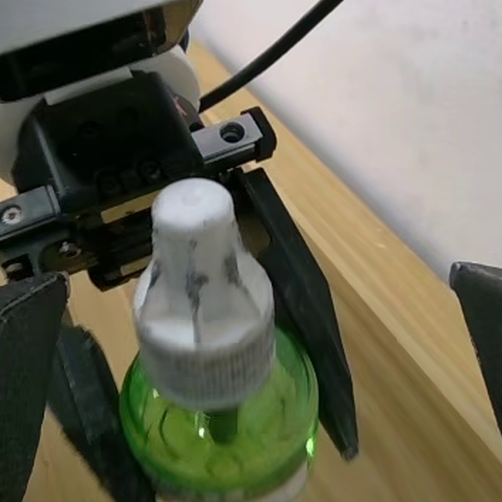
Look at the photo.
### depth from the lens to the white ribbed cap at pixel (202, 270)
4 inches

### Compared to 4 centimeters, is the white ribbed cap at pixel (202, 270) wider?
no

